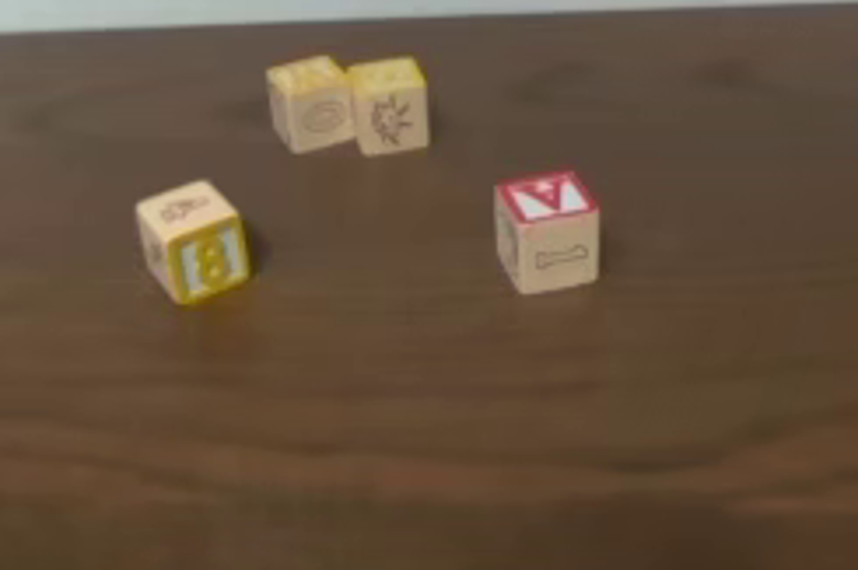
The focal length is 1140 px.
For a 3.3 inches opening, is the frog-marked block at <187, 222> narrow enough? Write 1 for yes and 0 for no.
1
